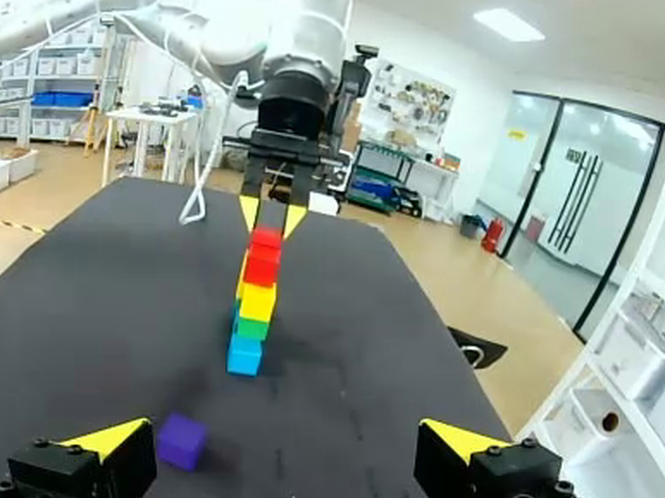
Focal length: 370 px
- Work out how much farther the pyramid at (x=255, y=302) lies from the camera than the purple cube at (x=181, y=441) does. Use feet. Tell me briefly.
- Just about 0.4ft.
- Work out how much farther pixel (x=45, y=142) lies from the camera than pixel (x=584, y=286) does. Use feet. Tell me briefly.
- Just about 2.3ft.
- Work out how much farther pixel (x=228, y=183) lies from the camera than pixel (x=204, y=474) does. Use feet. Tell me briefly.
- Just about 11.3ft.
